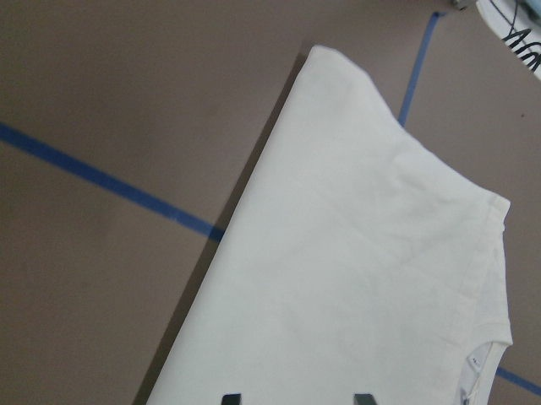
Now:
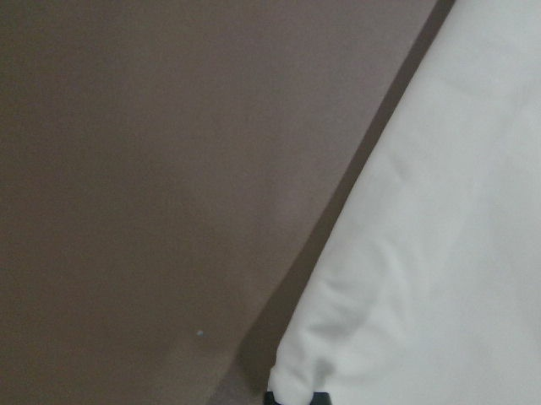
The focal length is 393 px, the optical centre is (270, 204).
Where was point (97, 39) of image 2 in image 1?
out of view
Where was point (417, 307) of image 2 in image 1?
out of view
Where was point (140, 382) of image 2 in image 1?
out of view
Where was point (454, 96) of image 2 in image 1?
out of view
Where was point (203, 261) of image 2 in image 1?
out of view
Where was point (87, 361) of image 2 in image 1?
out of view
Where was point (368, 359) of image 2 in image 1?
out of view
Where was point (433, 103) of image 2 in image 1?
out of view
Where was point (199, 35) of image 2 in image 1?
out of view
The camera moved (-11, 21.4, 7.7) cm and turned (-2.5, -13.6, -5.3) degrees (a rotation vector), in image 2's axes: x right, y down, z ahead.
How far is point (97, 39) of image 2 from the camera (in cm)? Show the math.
Same point in image 1: out of view, so can't triangulate
Estimated depth ≈ 15.2 cm
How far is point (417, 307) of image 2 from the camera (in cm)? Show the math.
Same point in image 1: out of view, so can't triangulate
Estimated depth ≈ 18.2 cm
